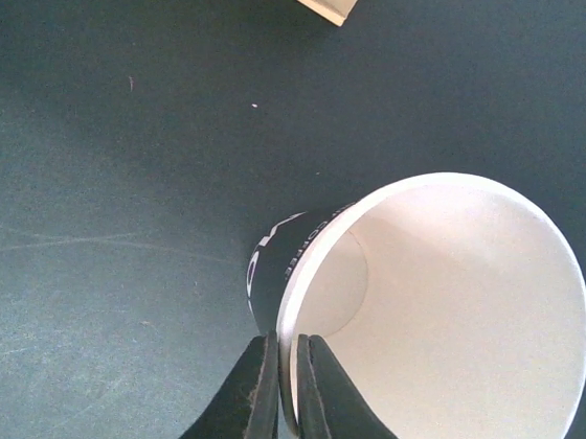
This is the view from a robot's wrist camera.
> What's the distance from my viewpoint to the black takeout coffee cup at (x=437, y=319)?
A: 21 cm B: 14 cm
B
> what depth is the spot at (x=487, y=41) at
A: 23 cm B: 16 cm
A
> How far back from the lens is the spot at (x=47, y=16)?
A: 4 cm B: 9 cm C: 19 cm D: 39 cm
C
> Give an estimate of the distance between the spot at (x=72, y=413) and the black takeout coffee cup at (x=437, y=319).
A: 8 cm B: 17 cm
B
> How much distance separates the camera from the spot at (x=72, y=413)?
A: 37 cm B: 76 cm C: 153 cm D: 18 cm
D
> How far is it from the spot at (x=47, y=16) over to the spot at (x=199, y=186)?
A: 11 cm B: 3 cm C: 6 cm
A
